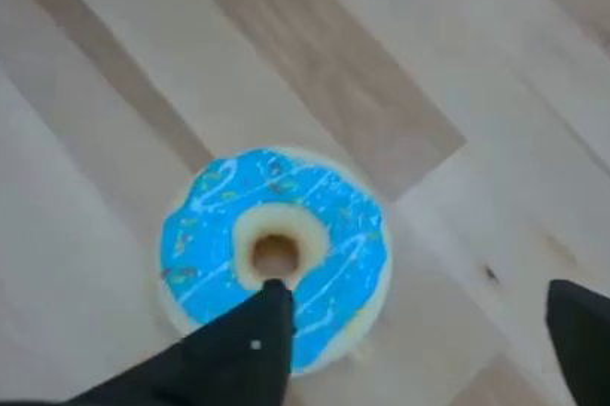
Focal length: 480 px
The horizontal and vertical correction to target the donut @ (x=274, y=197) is 2 in to the left and 0 in up.
